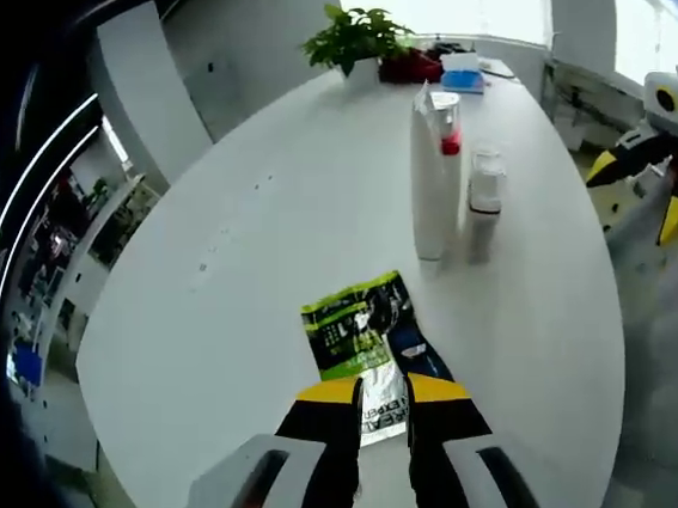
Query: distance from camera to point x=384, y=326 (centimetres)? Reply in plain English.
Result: Measured from the camera, point x=384, y=326 is 23.0cm away.
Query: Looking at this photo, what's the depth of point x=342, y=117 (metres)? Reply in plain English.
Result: Measured from the camera, point x=342, y=117 is 0.624m away.
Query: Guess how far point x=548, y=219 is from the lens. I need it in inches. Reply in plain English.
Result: The range from the camera to point x=548, y=219 is 9.7in.
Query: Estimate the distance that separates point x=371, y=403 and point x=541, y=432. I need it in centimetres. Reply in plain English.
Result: The Euclidean distance from point x=371, y=403 to point x=541, y=432 measures 15.9cm.
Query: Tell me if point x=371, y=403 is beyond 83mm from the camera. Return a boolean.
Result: true
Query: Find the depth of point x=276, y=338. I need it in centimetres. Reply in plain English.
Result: From the viewpoint of this photo, point x=276, y=338 is 26.2cm away.
